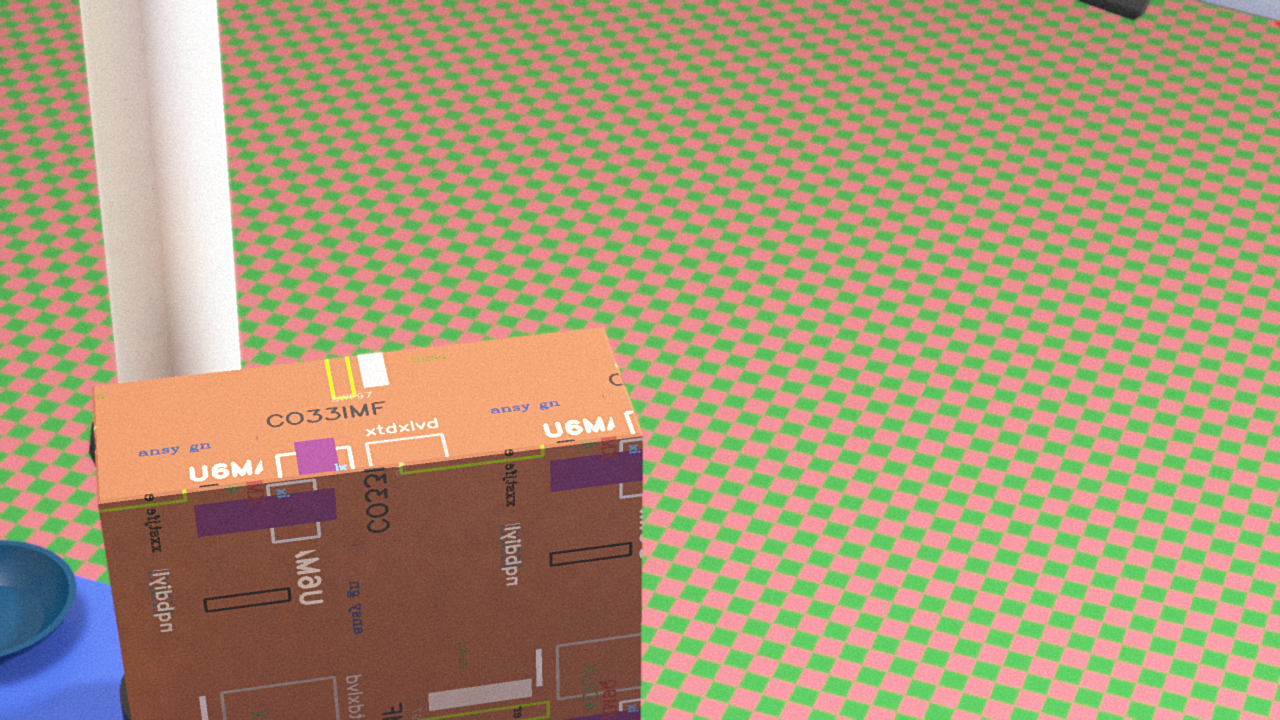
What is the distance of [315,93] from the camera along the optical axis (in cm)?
279.6

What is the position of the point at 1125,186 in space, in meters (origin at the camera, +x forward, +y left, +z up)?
(2.629, -0.537, 0.192)

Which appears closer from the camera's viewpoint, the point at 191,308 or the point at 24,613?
the point at 191,308

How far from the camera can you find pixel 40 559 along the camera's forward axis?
1003 mm

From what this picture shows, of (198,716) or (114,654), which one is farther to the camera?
(114,654)

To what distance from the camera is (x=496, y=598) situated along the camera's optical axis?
0.77 metres

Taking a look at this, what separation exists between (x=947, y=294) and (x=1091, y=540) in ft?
1.34

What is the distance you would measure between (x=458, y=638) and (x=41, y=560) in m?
0.30

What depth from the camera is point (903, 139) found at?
8.902 ft

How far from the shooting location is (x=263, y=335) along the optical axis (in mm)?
2378

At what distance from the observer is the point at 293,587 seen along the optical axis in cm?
74.6

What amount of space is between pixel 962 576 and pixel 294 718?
4.457 feet

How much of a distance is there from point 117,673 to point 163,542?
260 millimetres

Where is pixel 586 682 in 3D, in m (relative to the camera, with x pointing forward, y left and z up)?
(0.795, 0.018, -0.108)

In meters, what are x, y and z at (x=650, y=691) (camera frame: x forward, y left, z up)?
(1.951, -0.009, -0.272)

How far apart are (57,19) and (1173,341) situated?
1.44m

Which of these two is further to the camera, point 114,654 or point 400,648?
point 114,654

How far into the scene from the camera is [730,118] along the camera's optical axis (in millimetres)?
2752

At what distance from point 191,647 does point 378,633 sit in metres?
0.06

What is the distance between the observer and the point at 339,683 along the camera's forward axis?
0.77 meters

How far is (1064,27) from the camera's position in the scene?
2.95 metres
